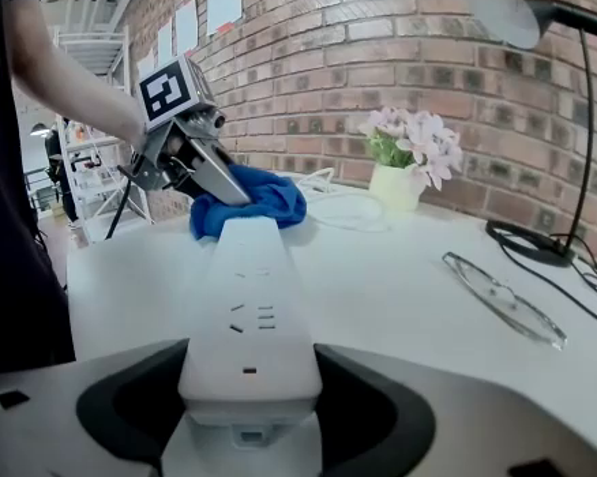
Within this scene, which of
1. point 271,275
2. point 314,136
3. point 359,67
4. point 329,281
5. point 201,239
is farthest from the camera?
point 314,136

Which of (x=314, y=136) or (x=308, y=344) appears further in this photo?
(x=314, y=136)

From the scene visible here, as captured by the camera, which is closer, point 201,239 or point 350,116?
point 201,239

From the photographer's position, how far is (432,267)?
214mm

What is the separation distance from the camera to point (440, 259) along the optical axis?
0.231m

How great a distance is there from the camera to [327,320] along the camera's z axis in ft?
0.462

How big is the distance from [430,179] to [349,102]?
0.987 ft

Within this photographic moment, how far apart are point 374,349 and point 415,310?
5.8 cm

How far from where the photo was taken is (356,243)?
0.254 meters

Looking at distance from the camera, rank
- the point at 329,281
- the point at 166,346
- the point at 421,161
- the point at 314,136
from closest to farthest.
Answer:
1. the point at 166,346
2. the point at 329,281
3. the point at 421,161
4. the point at 314,136

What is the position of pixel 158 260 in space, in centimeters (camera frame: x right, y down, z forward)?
(-14.3, 2.4, 18.0)

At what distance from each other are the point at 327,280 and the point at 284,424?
0.392 ft

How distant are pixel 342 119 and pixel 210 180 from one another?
45.1cm

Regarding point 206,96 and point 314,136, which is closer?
point 206,96

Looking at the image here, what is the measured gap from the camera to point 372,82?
0.430 m

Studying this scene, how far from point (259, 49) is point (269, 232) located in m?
0.719

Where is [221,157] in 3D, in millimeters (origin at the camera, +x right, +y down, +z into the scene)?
(-98, -107, 244)

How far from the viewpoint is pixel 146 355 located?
0.222 ft

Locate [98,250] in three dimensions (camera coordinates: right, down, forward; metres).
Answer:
(-0.244, 0.015, 0.180)

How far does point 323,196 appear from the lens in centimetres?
44.5

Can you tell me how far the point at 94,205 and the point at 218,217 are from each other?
8.565ft

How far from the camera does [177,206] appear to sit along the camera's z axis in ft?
3.896

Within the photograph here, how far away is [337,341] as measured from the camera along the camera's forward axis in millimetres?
126
